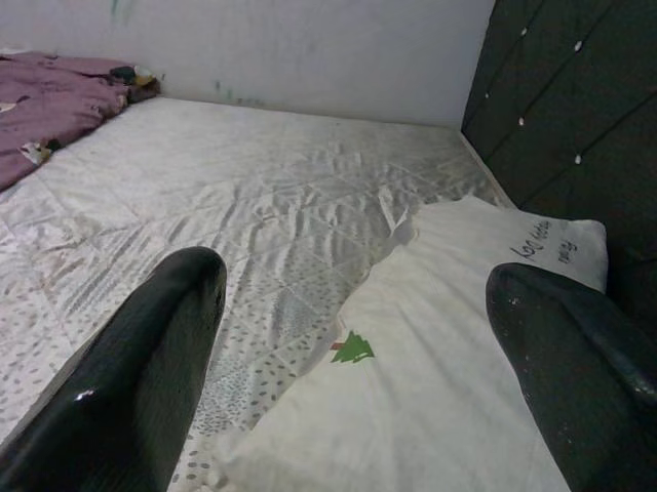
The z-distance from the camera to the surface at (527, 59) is 102 cm.
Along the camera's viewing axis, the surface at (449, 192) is 106 cm out.
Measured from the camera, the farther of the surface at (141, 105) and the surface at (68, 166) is the surface at (141, 105).
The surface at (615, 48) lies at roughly 72 cm from the camera.
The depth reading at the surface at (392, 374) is 38 cm.
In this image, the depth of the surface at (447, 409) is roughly 34 cm.
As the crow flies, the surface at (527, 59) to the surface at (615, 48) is 32 cm.
